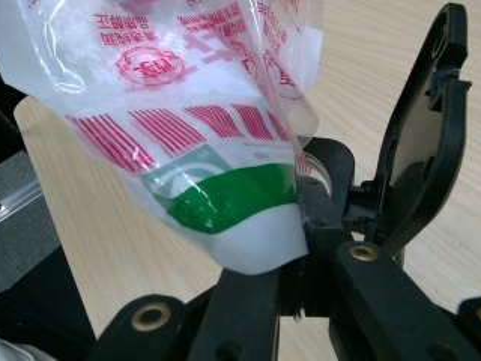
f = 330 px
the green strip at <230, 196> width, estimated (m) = 0.01
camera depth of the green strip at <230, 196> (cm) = 7
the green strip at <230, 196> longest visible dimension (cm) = 3
